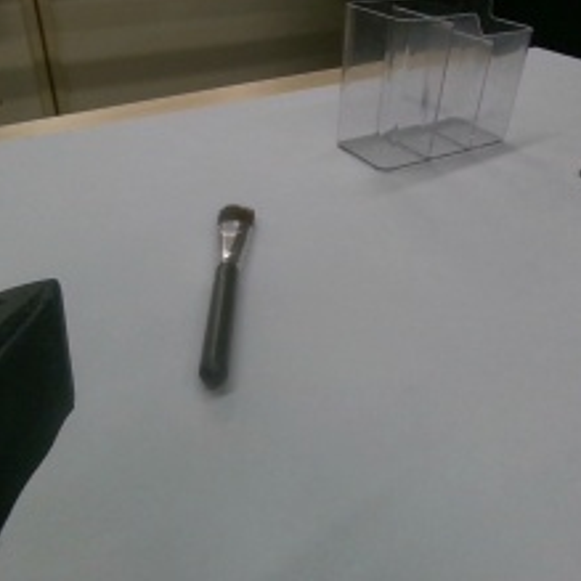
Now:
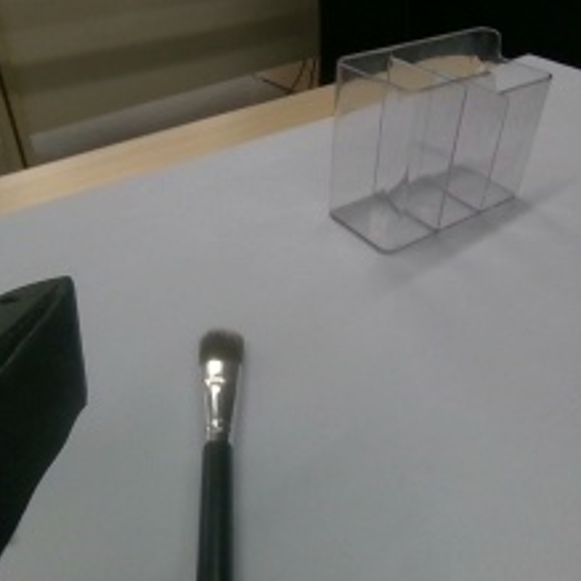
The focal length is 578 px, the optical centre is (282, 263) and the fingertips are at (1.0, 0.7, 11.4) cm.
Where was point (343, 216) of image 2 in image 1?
[348, 145]
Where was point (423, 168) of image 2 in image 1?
[421, 119]
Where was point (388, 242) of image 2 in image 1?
[385, 163]
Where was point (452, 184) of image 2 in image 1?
[445, 129]
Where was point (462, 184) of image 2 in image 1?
[455, 130]
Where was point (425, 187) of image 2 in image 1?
[422, 130]
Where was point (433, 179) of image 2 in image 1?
[429, 127]
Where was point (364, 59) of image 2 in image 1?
[371, 4]
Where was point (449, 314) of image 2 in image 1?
[433, 213]
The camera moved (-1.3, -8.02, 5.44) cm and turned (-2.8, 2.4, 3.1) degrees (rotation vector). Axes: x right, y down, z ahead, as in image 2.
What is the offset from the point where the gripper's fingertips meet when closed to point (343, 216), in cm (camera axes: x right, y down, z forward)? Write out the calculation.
In image 1: (348, 145)
Lens distortion: small
Without the rotation = (348, 145) rotated by (2.8, -2.4, -3.1) degrees = (317, 113)
Shift in y = 113 - 216 = -103 px
Pixels from centre = 113 - 263 = -150 px
Depth = (focal length * move down - pixels from centre * move ahead) / shift = (578 * (-8.02) - (-150) * 5.44) / (-103) = (-4635.56 - (-816)) / (-103) = -3819.56 / (-103) = 37.1 cm
Right of the camera = (x - centre x) * depth / focal length = (343 - 282) * 37.1 / 578 = 3.9 cm
Down from the camera = (y - centre y) * depth / focal length = (216 - 263) * 37.1 / 578 = -3.0 cm
Offset = (right, down, depth) - fingertips = (3.9, -3.0, 37.1) - (1.0, 0.7, 11.4) = (2.9, -3.7, 25.7) cm
Would the fingertips close on that exact spot? no
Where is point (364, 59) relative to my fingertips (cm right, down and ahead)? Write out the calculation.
In image 1: (371, 4)
Lens distortion: small
Without the rotation = (371, 4) rotated by (2.8, -2.4, -3.1) degrees = (333, -33)
Shift in y = -33 - 59 = -92 px
Pixels from centre = -33 - 263 = -296 px
Depth = (focal length * move down - pixels from centre * move ahead) / shift = (578 * (-8.02) - (-296) * 5.44) / (-92) = (-4635.56 - (-1610.24)) / (-92) = -3025.32 / (-92) = 32.9 cm
Right of the camera = (x - centre x) * depth / focal length = (364 - 282) * 32.9 / 578 = 4.7 cm
Down from the camera = (y - centre y) * depth / focal length = (59 - 263) * 32.9 / 578 = -11.6 cm
Offset = (right, down, depth) - fingertips = (4.7, -11.6, 32.9) - (1.0, 0.7, 11.4) = (3.7, -12.3, 21.5) cm
Would the fingertips close on that exact spot? no
